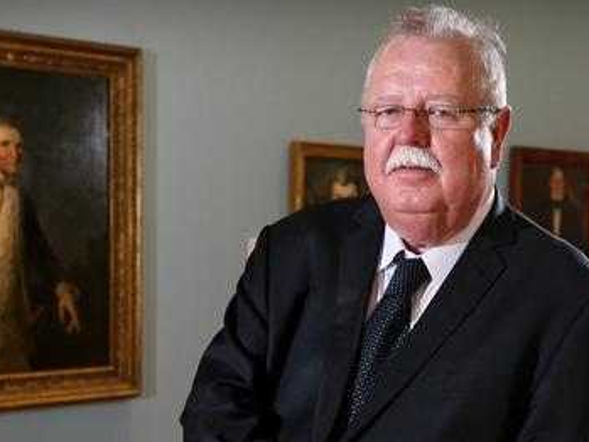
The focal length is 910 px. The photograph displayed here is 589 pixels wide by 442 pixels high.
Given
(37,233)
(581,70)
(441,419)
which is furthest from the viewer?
(581,70)

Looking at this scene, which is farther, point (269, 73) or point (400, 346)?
point (269, 73)

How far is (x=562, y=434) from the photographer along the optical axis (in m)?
1.85

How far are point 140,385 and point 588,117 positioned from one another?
3957 millimetres

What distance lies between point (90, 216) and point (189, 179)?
59cm

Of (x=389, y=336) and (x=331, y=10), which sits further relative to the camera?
(x=331, y=10)

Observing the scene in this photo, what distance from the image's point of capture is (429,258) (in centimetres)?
204

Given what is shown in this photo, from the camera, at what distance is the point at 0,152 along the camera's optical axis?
441cm

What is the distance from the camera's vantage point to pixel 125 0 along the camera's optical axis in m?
4.73

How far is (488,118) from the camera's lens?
6.34 ft

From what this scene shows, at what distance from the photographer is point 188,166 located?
494 centimetres

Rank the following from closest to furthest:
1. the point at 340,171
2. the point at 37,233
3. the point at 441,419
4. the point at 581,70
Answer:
the point at 441,419 → the point at 37,233 → the point at 340,171 → the point at 581,70

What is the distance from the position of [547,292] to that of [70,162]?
125 inches

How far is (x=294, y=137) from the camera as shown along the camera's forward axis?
17.4ft

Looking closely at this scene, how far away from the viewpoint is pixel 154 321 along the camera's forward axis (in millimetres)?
4898

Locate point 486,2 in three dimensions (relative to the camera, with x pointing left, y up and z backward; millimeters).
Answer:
(-1312, 1488, -6196)

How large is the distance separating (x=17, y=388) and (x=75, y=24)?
1.83 metres

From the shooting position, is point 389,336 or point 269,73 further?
point 269,73

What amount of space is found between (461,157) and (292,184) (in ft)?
11.0

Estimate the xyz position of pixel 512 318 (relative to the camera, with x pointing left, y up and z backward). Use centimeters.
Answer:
(-47, -21, -192)

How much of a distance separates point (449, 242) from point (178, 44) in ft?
10.3

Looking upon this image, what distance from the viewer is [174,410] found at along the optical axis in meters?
4.96

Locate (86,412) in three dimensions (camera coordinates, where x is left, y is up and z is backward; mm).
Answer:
(1076, -994, -4691)
